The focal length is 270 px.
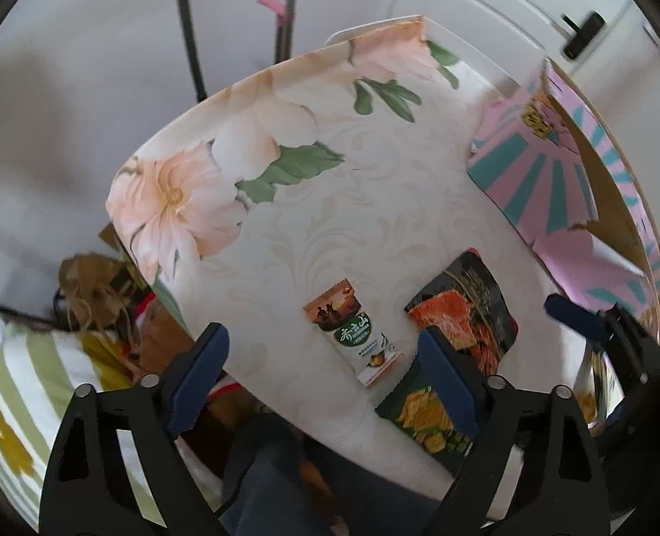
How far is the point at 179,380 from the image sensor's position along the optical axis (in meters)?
0.07

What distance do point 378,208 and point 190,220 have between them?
0.374 ft

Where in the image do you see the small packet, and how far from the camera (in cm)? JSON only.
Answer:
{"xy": [352, 332], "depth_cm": 13.4}

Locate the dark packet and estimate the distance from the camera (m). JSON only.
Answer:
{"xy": [467, 311], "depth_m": 0.140}

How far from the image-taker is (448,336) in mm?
134

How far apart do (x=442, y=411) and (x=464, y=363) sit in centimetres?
7.0

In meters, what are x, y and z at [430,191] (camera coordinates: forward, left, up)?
(0.173, -0.071, 0.053)

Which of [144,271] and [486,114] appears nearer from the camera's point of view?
[144,271]

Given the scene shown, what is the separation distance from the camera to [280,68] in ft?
0.50

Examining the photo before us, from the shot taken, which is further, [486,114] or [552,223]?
[486,114]

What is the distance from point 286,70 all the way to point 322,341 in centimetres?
18.8

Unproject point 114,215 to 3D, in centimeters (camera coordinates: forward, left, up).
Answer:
(12.6, 13.8, 3.1)

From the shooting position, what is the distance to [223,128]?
0.15 meters

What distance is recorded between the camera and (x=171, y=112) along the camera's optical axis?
0.51 m

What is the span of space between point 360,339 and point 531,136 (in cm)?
16.7

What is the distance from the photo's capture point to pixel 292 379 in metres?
0.13

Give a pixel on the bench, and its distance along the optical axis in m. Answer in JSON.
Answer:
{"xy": [367, 198], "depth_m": 0.162}

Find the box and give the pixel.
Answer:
(557, 181)

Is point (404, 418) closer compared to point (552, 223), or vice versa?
point (404, 418)

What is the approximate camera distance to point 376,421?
0.421 feet

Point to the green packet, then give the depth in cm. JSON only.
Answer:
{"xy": [428, 417], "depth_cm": 12.5}

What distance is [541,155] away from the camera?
0.399ft
